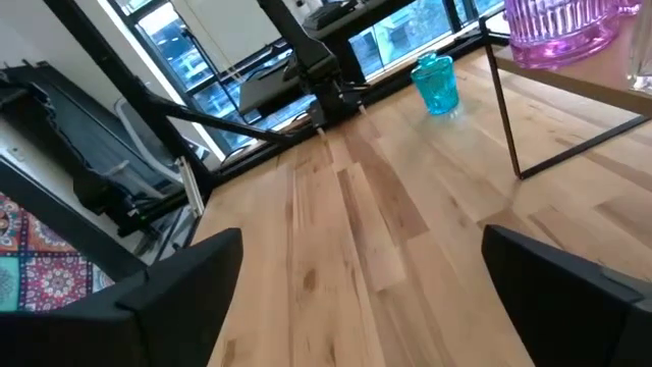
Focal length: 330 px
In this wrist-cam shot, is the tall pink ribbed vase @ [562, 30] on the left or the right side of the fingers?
Right
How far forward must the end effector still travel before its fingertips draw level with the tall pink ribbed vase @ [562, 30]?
14.4 cm
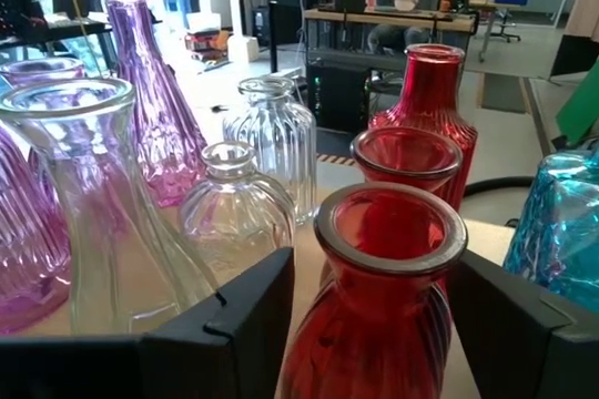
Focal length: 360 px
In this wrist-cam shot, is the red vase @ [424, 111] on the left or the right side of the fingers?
Right
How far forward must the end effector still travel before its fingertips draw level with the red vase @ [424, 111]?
9.2 cm
